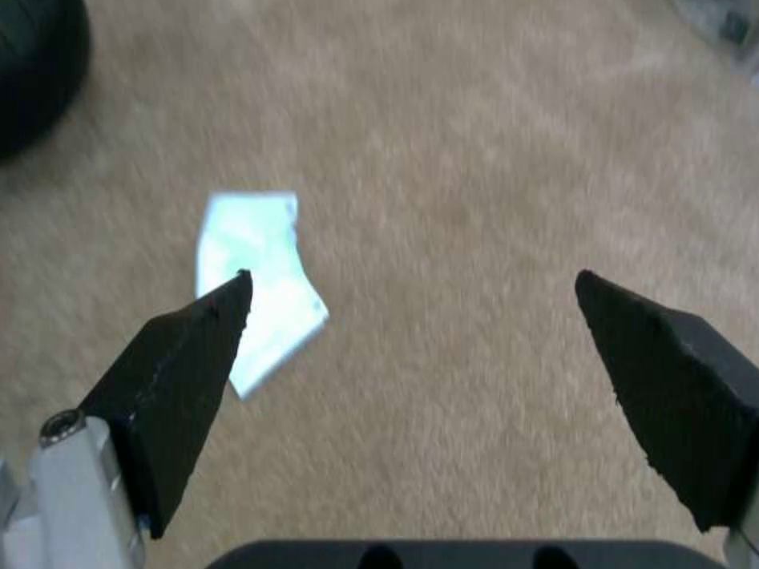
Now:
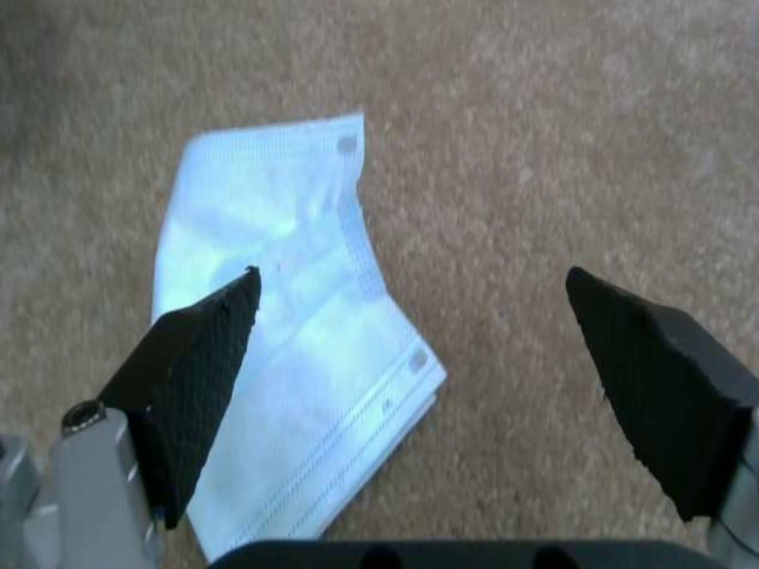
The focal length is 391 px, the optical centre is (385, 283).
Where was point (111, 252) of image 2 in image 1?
[169, 248]
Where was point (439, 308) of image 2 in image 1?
[331, 286]
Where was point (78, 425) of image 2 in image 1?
on the gripper
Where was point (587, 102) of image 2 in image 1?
[426, 181]
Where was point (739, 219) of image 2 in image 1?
[484, 253]
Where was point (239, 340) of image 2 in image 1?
on the gripper
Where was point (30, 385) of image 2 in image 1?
[140, 308]
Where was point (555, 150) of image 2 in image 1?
[402, 208]
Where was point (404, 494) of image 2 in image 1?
[307, 360]
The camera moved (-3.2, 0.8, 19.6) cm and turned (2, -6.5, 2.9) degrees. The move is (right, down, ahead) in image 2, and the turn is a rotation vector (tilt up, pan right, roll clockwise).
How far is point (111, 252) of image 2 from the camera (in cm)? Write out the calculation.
In image 1: (169, 248)
Lens distortion: small, but non-square pixels can throw off triangulation
Estimated depth ~ 17.2 cm
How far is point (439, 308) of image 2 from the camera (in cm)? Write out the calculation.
In image 1: (331, 286)
Lens distortion: small
Corrected for the turn = (331, 286) rotated by (-2, 6.5, -2.9) degrees = (376, 301)
Shift in x = 376 - 439 = -63 px
Pixels from centre = 376 - 385 = -9 px
Depth = (focal length * move right - pixels from centre * move ahead) / shift = (391 * (-3.2) - (-9) * 19.6) / (-63) = (-1251.2 - (-176.4)) / (-63) = -1074.8 / (-63) = 17.1 cm
